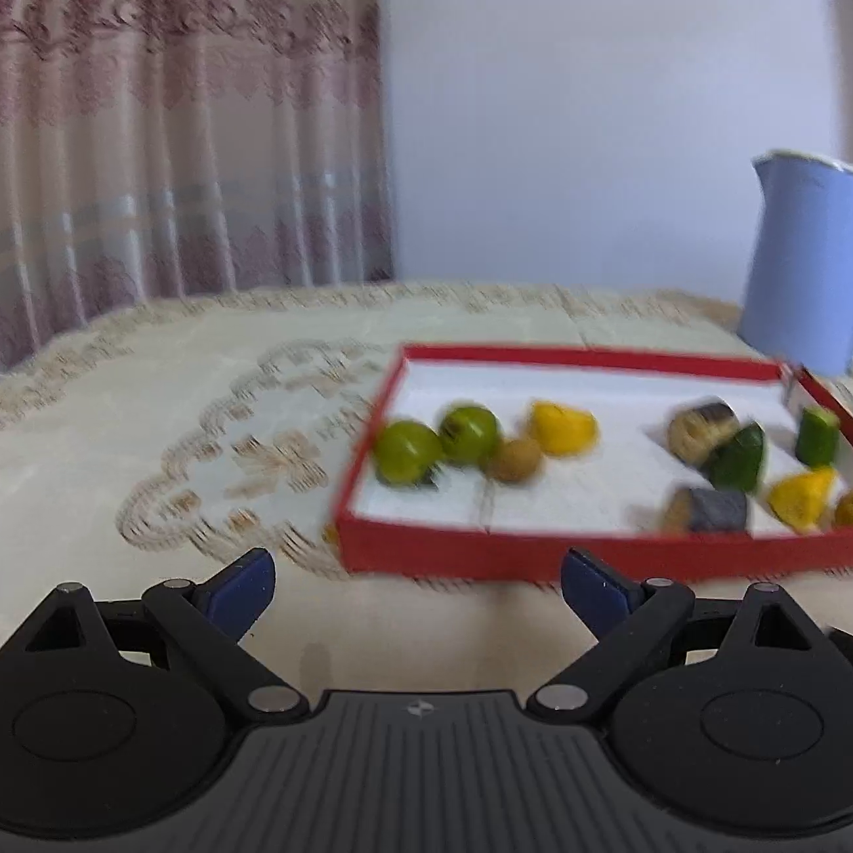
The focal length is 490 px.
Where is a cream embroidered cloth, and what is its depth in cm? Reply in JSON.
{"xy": [94, 459], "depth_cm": 29.3}
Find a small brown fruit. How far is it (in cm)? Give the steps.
Location: (515, 459)
Edges: (506, 483), (531, 439)
Apparent span = √((531 - 506)² + (483 - 439)²) = 51 px
True span ≈ 2.6 cm
Depth = focal length × true span / apparent span = 490 × 2.6 / 51 = 25.0 cm
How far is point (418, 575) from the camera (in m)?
0.20
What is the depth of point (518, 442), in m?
0.25
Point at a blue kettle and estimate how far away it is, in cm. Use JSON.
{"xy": [817, 262], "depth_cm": 35.3}
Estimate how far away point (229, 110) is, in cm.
79.6
